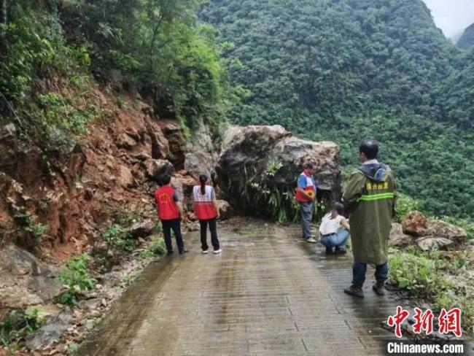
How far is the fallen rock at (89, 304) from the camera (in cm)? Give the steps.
Endpoints: (79, 306), (101, 302)
Actual size ≈ 28.8 cm
Size in pixels = √((101 − 79)² + (306 − 302)²) = 22 px
Focal length ≈ 360 px
Depth = focal length × actual size ÷ size in pixels = 360 × 28.8 ÷ 22 = 471.3 cm
